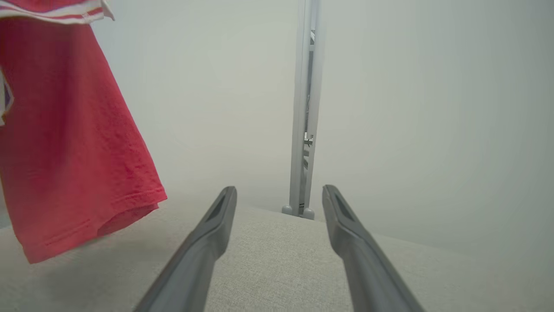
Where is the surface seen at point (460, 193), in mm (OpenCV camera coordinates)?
(496, 57, 561)

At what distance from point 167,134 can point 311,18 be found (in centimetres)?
68.0

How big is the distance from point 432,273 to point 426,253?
5.9cm

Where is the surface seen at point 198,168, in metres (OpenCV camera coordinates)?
(-0.315, -0.016, 0.880)

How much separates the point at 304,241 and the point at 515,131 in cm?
56.9

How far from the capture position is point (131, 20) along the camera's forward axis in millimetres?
782

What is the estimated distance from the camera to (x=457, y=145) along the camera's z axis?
533mm

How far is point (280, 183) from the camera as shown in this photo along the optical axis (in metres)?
0.759

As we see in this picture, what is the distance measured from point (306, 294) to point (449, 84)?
0.579 metres

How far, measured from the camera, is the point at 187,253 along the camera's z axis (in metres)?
0.068

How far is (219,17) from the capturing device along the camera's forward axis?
0.659 meters

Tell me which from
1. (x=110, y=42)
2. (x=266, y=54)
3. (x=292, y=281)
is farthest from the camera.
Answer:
(x=110, y=42)

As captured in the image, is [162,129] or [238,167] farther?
[162,129]

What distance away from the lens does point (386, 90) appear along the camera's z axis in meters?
0.559

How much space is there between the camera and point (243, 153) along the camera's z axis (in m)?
0.776

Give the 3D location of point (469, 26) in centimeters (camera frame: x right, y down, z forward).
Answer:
(43.7, -32.9, 45.6)

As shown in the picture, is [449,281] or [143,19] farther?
[143,19]

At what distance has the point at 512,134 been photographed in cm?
48.0

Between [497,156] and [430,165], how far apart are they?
0.480 feet

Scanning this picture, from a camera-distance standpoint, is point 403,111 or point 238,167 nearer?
point 403,111

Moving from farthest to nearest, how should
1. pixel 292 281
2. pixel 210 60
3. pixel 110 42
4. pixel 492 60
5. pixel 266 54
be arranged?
pixel 110 42
pixel 210 60
pixel 266 54
pixel 492 60
pixel 292 281

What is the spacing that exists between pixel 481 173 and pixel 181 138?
974 millimetres

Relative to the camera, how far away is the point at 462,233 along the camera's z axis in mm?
585
